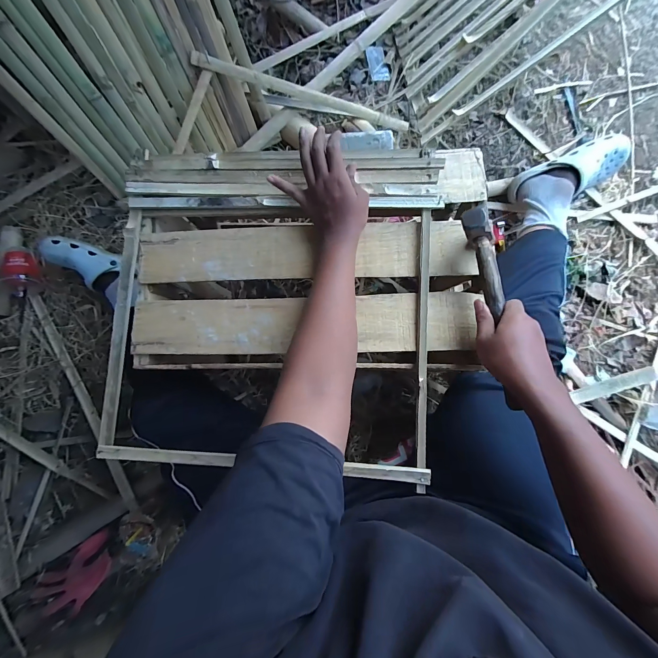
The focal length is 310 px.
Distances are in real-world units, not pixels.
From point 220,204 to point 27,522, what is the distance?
896 mm

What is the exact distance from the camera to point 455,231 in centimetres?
49.0

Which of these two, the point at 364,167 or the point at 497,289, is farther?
the point at 364,167

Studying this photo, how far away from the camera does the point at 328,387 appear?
35.5 cm

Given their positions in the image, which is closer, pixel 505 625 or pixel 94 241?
pixel 505 625

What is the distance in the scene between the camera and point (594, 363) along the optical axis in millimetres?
790

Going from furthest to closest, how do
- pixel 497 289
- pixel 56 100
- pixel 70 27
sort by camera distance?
pixel 56 100 > pixel 70 27 > pixel 497 289

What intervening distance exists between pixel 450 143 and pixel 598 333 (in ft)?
2.127

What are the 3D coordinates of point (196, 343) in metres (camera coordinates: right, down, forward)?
(-0.218, 0.023, 0.506)

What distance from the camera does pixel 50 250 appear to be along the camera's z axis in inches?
30.22

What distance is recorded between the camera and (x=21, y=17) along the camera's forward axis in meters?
0.567

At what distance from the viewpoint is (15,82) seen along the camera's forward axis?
0.615 meters

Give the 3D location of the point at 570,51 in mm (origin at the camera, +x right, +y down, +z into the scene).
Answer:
(677, -778, 862)

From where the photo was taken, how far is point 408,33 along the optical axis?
2.892 feet

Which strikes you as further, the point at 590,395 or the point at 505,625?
the point at 590,395

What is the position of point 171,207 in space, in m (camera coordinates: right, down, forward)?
(-0.274, -0.210, 0.533)

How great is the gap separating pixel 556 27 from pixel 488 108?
0.303m

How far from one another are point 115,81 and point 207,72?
19.6cm

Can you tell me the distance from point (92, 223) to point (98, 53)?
402 millimetres

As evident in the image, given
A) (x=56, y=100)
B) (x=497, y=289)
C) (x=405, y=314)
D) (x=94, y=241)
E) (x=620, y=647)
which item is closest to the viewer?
(x=620, y=647)

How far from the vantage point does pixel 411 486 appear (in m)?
0.440

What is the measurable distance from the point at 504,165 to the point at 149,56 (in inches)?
35.32

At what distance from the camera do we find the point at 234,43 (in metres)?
0.674
